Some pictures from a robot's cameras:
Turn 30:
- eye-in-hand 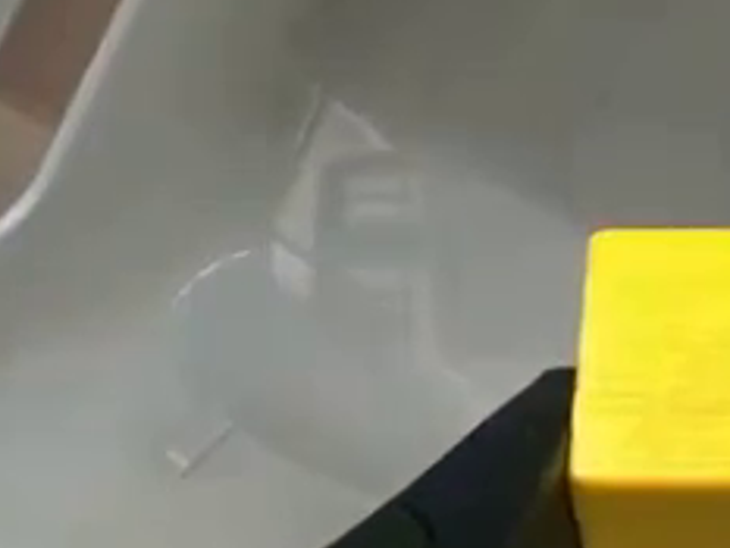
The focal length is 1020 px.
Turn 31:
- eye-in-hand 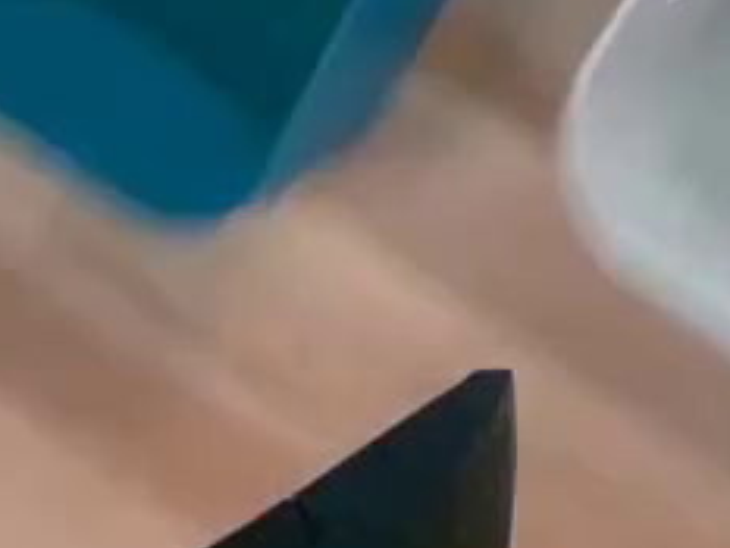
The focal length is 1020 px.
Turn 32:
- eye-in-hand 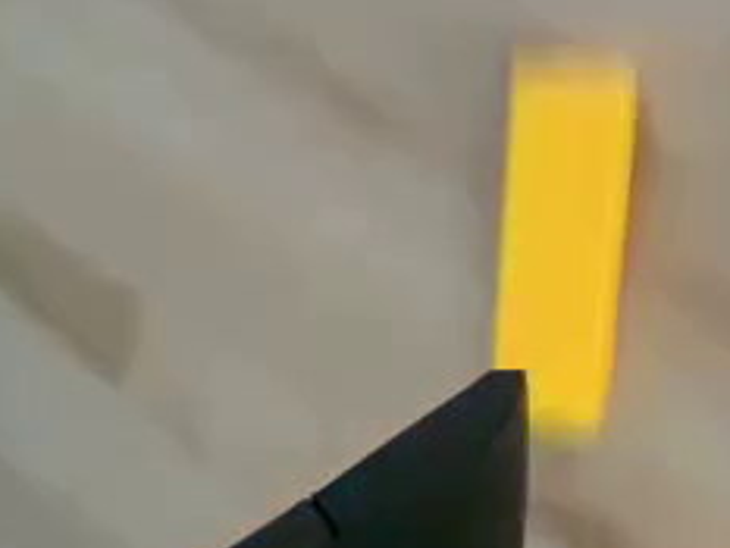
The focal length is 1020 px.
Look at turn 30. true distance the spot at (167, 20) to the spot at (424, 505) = 115mm
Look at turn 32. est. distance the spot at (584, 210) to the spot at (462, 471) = 173mm
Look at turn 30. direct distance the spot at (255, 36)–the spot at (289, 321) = 51mm
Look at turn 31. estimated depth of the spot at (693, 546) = 245mm
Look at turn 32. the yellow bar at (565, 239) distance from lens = 249mm
